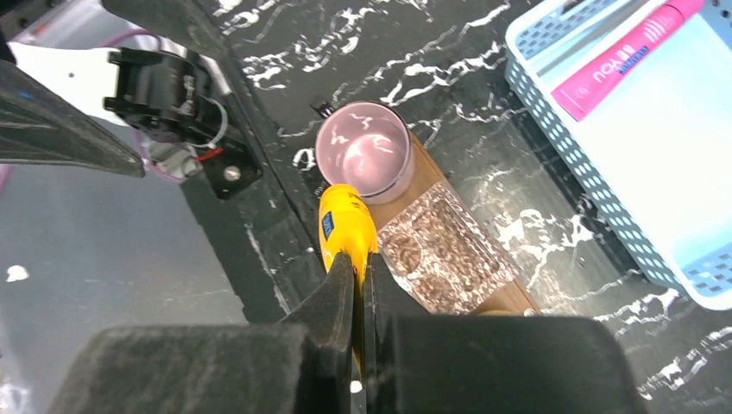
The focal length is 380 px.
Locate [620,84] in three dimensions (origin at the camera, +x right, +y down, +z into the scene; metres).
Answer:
(0.269, -0.135, 0.393)

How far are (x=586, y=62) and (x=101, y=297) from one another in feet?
2.228

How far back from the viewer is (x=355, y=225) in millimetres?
162

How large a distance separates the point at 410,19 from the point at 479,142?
17.5 cm

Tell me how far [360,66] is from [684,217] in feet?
1.264

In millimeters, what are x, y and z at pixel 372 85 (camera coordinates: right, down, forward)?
(7, -152, 456)

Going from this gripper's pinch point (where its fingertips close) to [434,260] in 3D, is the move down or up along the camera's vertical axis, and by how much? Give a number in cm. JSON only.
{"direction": "down", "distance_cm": 2.4}

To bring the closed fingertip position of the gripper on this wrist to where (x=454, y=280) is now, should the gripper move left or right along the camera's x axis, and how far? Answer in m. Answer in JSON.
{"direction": "right", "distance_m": 0.076}

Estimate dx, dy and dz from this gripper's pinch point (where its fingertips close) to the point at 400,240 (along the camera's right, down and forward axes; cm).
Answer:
(3.2, 0.7, 17.7)

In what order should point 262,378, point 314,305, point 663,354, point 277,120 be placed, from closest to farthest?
point 262,378, point 314,305, point 663,354, point 277,120

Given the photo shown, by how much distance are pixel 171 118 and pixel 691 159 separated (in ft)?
1.722

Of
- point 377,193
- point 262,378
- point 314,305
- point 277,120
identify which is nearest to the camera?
point 262,378

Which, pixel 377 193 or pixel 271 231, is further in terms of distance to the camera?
pixel 271 231

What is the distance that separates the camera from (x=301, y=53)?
48.0 centimetres

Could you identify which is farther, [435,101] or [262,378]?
[435,101]

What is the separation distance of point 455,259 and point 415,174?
0.124 meters

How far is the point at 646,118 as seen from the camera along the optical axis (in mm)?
385

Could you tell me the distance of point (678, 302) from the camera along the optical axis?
0.369m

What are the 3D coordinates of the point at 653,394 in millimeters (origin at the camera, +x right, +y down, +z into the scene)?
(284, 182, 367)

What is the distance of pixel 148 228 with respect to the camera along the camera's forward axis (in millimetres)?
509

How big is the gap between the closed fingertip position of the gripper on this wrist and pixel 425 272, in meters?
0.182

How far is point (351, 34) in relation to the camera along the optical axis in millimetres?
467

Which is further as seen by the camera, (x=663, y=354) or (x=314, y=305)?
(x=663, y=354)

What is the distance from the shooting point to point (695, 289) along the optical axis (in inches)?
11.71

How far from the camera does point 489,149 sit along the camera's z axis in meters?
0.420

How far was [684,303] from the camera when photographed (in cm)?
36.8

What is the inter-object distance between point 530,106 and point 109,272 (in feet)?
1.907
